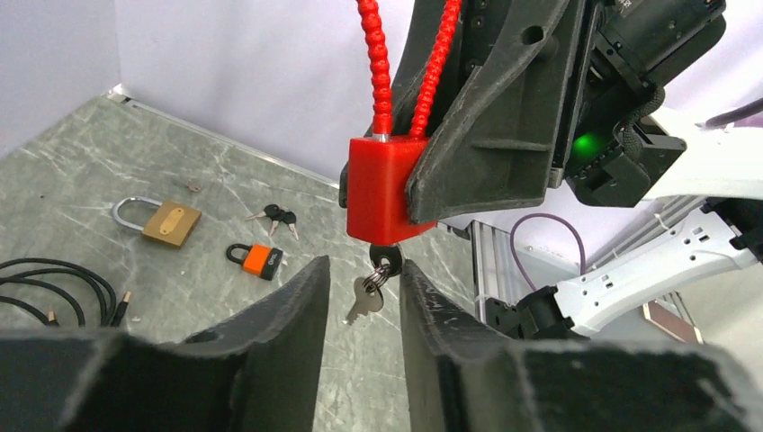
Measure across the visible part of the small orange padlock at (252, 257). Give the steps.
Physical size ≈ 7.6 cm
Opposite edges: (226, 249), (277, 266)
Apparent size = √((277 - 226)² + (266 - 249)²) = 54 px
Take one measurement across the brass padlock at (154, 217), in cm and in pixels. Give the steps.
Physical size ≈ 10.7 cm
Opposite edges: (114, 204), (192, 230)
Apparent size = √((192 - 114)² + (230 - 204)²) = 82 px
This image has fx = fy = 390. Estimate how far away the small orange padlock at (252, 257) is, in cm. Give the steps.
Depth = focal length × physical size / apparent size = 390 × 7.6 / 54 = 54.9 cm
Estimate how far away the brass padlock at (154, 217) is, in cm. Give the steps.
Depth = focal length × physical size / apparent size = 390 × 10.7 / 82 = 50.9 cm
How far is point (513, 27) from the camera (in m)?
0.138
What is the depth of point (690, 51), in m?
0.218
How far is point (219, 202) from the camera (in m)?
0.590
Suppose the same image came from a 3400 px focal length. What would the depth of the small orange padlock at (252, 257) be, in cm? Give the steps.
Depth = focal length × physical size / apparent size = 3400 × 7.6 / 54 = 478.5 cm
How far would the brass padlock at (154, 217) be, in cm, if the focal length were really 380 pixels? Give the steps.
Depth = focal length × physical size / apparent size = 380 × 10.7 / 82 = 49.6 cm
